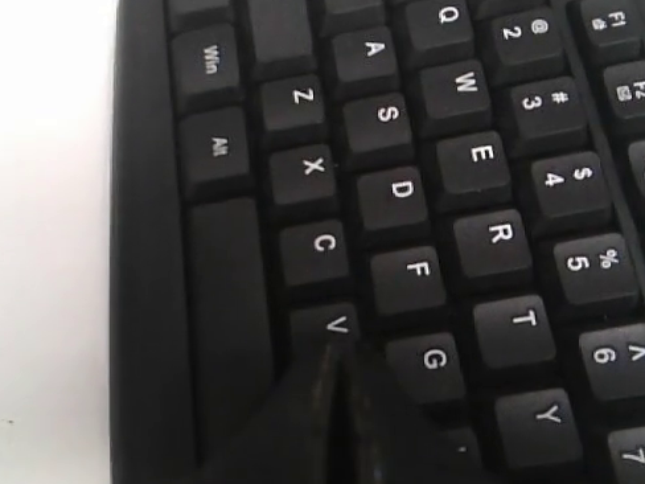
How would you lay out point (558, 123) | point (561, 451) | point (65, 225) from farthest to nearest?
1. point (65, 225)
2. point (558, 123)
3. point (561, 451)

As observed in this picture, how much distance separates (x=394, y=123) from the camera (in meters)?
0.149

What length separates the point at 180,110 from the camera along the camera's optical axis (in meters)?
0.162

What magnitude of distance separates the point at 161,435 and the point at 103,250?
0.054 metres

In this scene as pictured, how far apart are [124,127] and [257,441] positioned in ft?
0.356

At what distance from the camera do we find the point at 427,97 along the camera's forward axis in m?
0.150

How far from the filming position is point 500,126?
14.9 centimetres

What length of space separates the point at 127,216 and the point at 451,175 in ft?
0.252

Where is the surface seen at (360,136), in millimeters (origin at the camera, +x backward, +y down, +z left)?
(-149, -24, -9)

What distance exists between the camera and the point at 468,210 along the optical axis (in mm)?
143

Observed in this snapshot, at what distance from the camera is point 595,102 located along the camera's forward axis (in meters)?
0.148

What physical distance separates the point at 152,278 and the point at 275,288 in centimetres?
2.9

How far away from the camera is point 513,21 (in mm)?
154

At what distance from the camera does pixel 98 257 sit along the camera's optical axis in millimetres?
168

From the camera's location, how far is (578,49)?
153 mm

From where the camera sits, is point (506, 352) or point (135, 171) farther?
point (135, 171)

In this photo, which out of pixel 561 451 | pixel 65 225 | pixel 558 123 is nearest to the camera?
pixel 561 451

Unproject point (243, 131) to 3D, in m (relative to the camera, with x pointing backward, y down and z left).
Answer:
(-0.154, -0.026, 0.019)

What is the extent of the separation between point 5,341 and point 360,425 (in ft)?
0.377

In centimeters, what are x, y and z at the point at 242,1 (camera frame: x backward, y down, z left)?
(-16.7, -6.1, 2.0)

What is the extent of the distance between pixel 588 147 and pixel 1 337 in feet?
0.483

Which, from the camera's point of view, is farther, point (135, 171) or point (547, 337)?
point (135, 171)
